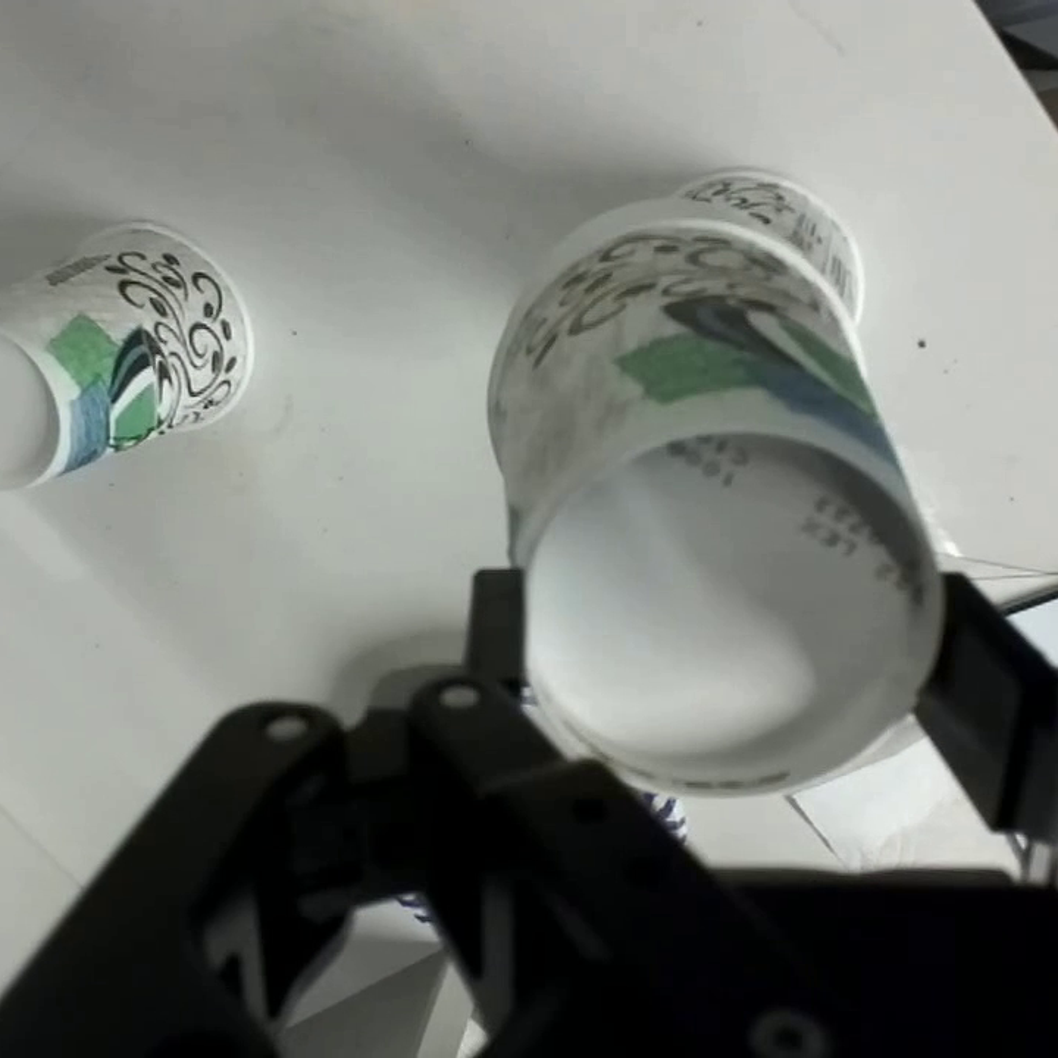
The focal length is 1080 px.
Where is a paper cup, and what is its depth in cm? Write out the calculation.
Pixel: (93, 362)
Edges: (44, 271), (106, 451)
Span in pixels = sqrt((106 - 44)**2 + (451 - 271)**2) = 190 px
Physical span ~ 6.7 cm
Distance = focal length * physical span / span in pixels = 1080 * 6.7 / 190 = 38.1 cm
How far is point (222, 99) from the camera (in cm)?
41.1
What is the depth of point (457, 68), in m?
0.390
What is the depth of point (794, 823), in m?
0.486
